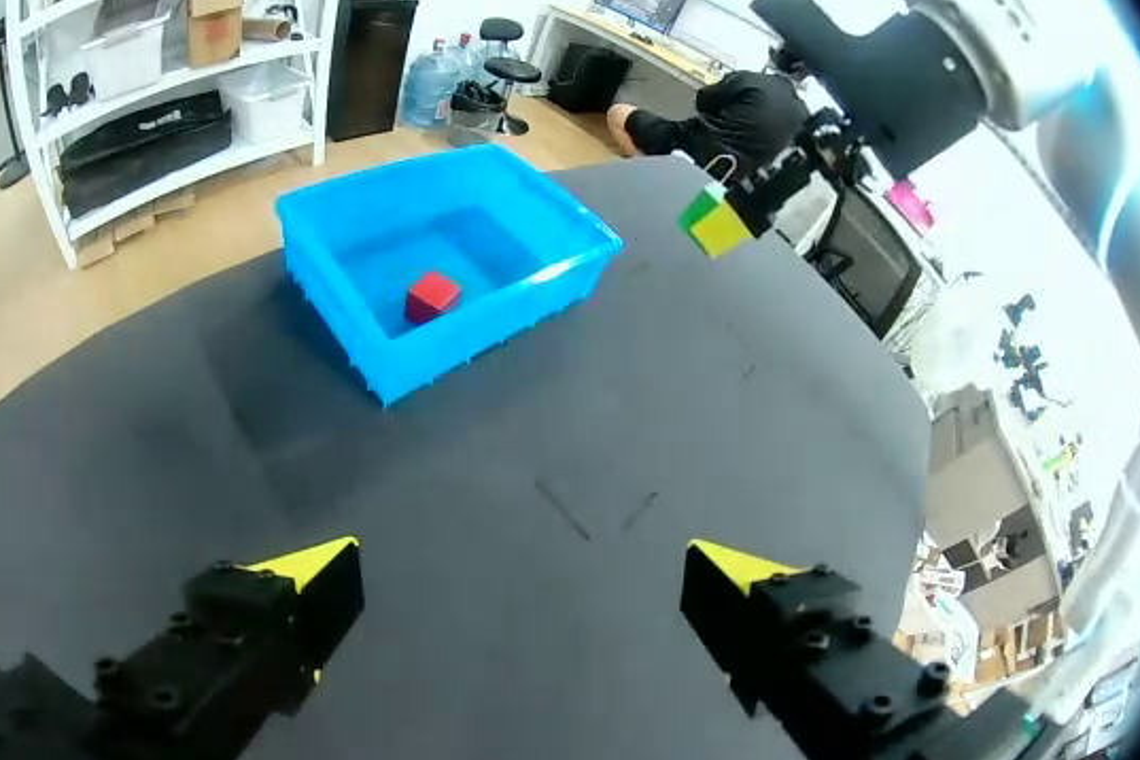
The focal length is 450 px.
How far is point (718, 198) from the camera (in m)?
0.207
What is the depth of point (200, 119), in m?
1.104
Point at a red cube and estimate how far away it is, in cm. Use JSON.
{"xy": [434, 296], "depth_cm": 31.0}
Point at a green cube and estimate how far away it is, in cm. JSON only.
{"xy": [714, 221], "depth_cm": 21.2}
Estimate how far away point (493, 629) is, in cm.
22.7
